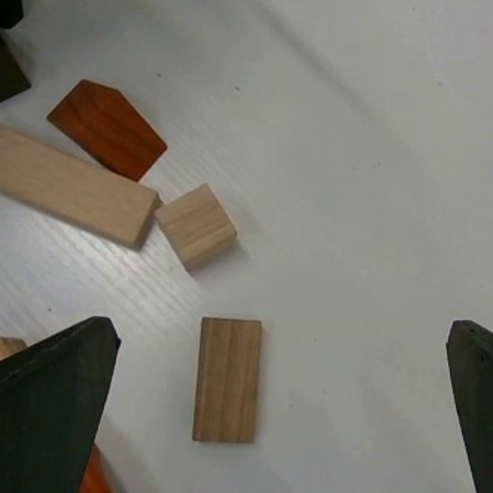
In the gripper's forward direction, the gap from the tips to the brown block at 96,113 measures 15 cm.
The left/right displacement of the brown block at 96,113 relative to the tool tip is 9 cm left.
